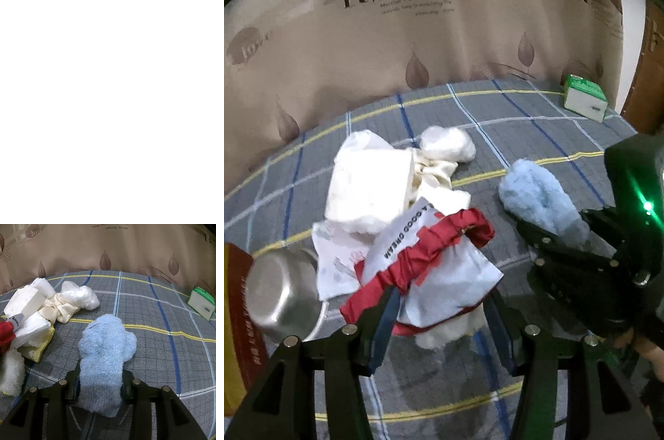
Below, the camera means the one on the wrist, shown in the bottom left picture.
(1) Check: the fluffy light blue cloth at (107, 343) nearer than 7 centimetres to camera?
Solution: no
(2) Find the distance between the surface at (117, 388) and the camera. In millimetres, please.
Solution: About 71 millimetres from the camera.
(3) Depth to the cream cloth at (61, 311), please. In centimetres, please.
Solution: About 16.0 centimetres from the camera.
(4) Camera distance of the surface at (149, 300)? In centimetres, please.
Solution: Roughly 22.8 centimetres from the viewpoint.
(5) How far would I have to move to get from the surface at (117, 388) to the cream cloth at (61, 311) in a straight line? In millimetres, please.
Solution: Straight line: 148 millimetres.
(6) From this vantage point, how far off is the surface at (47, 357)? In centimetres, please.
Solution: About 12.4 centimetres.
